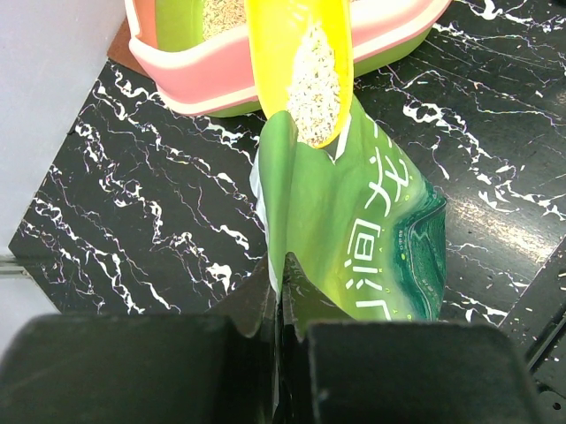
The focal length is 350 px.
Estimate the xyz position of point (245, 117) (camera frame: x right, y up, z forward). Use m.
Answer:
(-0.054, 0.135, 0.477)

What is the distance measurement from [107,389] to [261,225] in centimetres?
41.9

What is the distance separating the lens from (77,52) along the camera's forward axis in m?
0.561

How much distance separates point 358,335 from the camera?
3.3 centimetres

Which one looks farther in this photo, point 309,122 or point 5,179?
point 5,179

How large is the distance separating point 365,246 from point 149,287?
0.393m

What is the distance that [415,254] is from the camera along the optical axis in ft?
0.871

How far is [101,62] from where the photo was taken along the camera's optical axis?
597 mm

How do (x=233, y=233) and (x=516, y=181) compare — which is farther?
(x=233, y=233)

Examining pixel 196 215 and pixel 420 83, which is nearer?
pixel 420 83

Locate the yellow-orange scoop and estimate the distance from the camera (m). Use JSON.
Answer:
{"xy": [296, 53], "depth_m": 0.193}

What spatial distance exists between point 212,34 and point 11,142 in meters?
0.375

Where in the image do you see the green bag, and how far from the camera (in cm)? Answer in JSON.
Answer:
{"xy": [371, 230], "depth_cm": 21.9}

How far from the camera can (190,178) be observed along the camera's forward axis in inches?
19.72

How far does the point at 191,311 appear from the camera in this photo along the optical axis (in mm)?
473

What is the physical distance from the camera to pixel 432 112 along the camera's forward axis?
0.384m

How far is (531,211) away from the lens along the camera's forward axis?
0.337 meters

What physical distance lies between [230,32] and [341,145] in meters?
0.211

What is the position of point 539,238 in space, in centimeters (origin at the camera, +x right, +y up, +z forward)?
(24.9, -2.2, 33.3)
